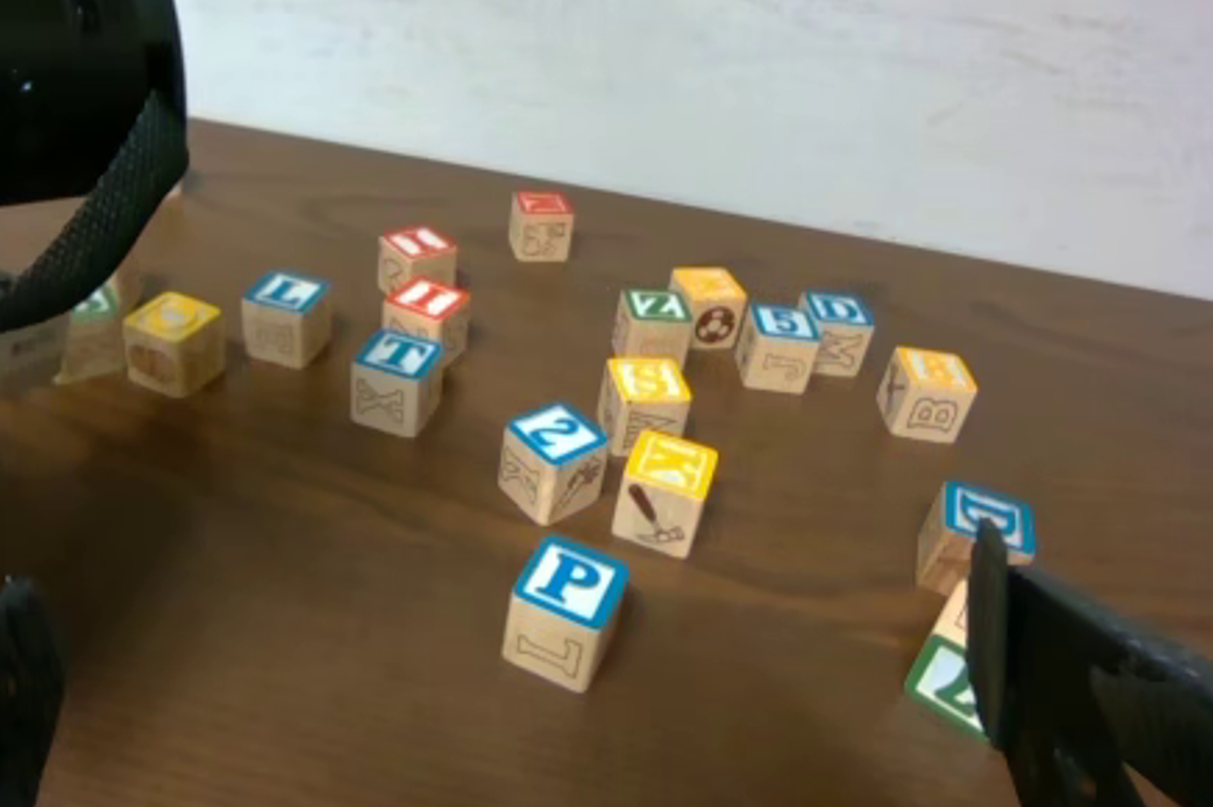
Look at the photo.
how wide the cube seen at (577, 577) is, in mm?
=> 32mm
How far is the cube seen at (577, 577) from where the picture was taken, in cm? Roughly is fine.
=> 28cm
